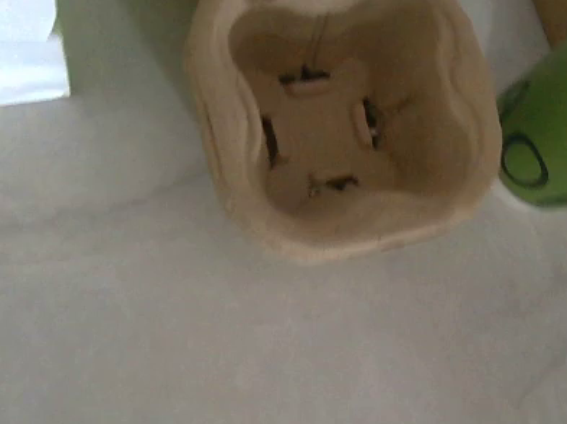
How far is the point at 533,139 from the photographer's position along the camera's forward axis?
23.4cm

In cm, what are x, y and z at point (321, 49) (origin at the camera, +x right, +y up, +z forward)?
(1.5, 6.3, 22.9)

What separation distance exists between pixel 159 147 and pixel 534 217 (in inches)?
7.32

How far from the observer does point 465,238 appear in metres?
0.269

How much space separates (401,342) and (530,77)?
0.129 metres

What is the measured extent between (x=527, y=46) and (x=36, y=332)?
0.894 feet

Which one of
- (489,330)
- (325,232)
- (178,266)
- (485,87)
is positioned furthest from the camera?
(489,330)

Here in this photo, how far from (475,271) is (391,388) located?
2.78 inches

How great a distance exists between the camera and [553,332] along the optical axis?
10.72 inches

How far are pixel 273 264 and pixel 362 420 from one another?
78 millimetres

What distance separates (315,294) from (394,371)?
50 millimetres

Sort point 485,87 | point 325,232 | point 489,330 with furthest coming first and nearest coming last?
point 489,330 → point 485,87 → point 325,232

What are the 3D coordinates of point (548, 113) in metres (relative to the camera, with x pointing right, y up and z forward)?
(0.106, 0.039, 0.223)

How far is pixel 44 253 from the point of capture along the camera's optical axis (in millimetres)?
219

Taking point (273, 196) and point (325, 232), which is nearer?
point (325, 232)

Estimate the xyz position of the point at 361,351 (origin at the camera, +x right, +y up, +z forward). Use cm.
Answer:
(3.4, -6.1, 24.4)

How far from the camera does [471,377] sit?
0.255 m

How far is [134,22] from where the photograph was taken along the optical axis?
9.70 inches

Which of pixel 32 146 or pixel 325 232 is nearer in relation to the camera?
pixel 325 232

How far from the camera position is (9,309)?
8.33 inches

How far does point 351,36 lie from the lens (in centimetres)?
22.7

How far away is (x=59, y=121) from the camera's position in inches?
9.06
